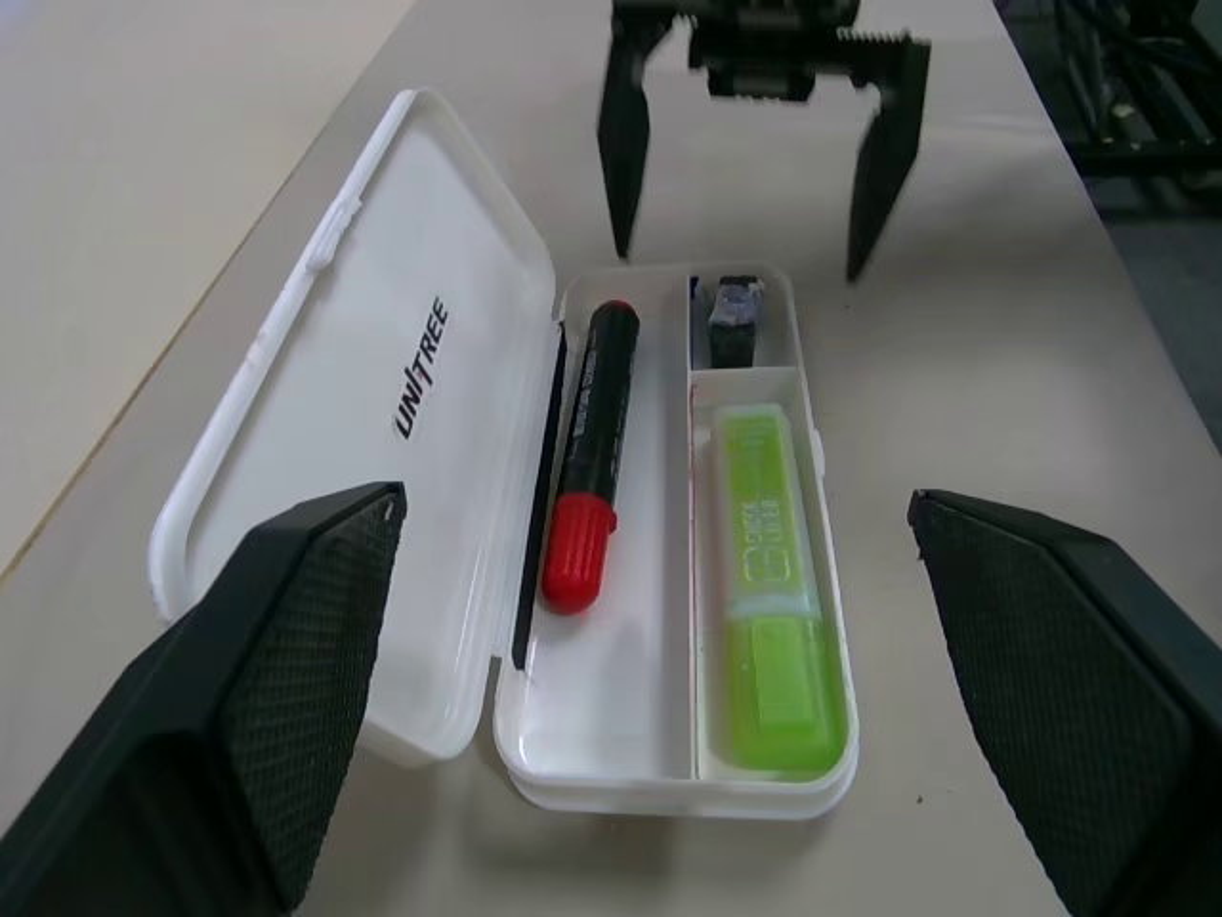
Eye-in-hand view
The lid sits 6.9 inches from the camera.
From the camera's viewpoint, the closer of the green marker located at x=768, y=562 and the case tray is the case tray.
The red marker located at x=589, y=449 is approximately 0.7 inches in width.
